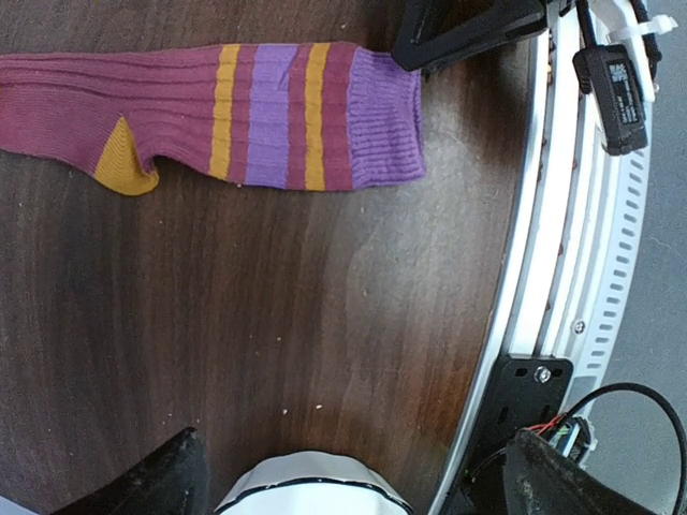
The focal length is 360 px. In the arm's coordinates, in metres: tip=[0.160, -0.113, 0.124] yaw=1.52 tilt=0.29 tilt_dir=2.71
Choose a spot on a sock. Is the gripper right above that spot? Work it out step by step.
Sock: pixel (318, 117)
Where the gripper would land: (334, 326)
Gap right in the image ≈ -0.009 m
Gap up in the image ≈ 0.119 m
Image right, in the arm's axes = (cos(yaw), sin(yaw)) = (cos(1.52), sin(1.52)) = (0.051, 0.999)
Image up, in the arm's axes = (-sin(yaw), cos(yaw)) = (-0.999, 0.051)
Move = gap right · image right + gap up · image up = -0.009 · (0.051, 0.999) + 0.119 · (-0.999, 0.051) = (-0.119, -0.003) m
Goal = tip + move = (0.160, -0.113) + (-0.119, -0.003) = (0.041, -0.116) m
Length of the move = √((-0.119)² + (-0.003)²) = 0.119 m
Lined up (within 0.02 m)? 0.119 ≥ 0.02, so no
